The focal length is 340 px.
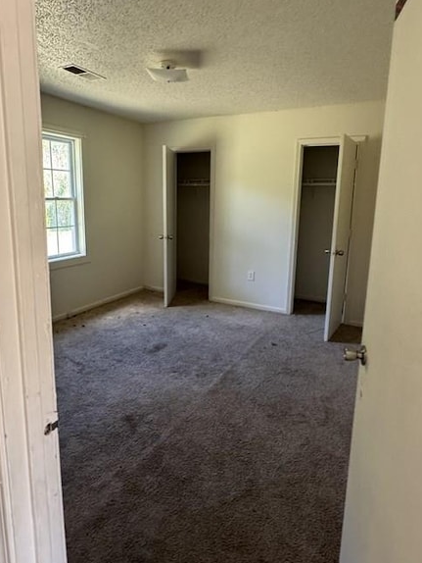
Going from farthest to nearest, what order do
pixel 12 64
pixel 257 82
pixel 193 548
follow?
1. pixel 257 82
2. pixel 193 548
3. pixel 12 64

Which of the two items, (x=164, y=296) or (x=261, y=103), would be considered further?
(x=164, y=296)

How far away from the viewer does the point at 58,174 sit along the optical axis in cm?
379

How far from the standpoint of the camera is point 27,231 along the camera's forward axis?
56 centimetres

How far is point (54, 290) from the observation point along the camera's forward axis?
3861 mm

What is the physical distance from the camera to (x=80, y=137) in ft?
12.5

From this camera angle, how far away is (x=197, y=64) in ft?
7.99

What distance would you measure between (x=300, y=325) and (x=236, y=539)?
2.62 meters

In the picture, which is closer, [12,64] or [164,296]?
[12,64]

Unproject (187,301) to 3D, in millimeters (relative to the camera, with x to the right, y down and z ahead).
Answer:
(-320, 249, 4728)

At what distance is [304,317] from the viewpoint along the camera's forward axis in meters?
4.20

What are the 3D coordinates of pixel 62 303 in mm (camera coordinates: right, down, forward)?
(-1720, 229, 3985)

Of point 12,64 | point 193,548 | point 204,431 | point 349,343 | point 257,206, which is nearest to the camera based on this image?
point 12,64

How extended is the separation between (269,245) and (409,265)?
3498mm

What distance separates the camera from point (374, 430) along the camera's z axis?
102cm

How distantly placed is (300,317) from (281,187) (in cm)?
160

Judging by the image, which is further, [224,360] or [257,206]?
[257,206]

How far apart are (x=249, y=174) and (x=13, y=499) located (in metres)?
4.02

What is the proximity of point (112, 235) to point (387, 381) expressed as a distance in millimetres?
4152

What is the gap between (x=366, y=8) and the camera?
64.3 inches

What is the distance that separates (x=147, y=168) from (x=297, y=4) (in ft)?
11.5

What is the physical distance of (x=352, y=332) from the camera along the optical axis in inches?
151

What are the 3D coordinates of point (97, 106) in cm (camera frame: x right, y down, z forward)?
(-133, -207, 380)
